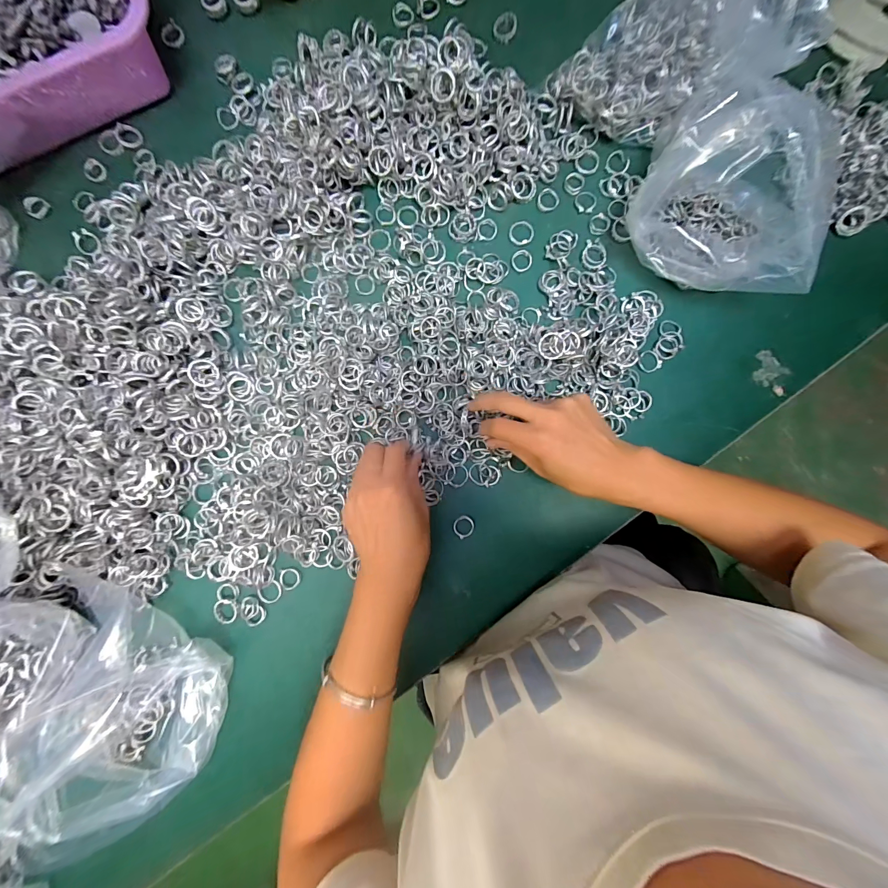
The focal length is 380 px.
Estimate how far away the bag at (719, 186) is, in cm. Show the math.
Endpoints: (731, 79), (731, 292)
Actual size ≈ 18.4 cm
Apparent size = 292 − 79 = 213 px
Depth = focal length × actual size / apparent size = 380 × 18.4 / 213 = 32.8 cm
